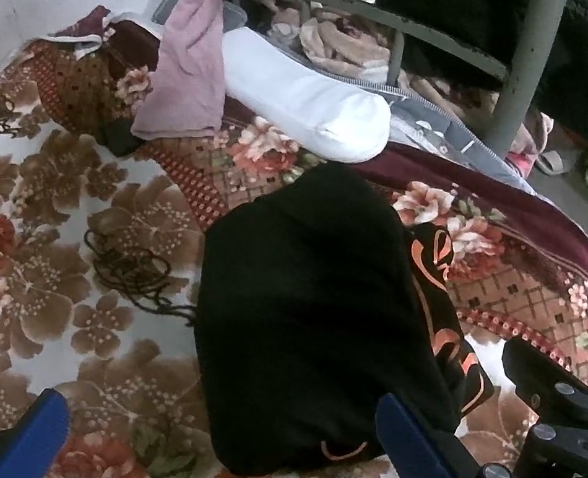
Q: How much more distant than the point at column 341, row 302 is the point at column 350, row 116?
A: 20.4 centimeters.
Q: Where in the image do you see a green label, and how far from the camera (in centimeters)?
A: Green label not visible.
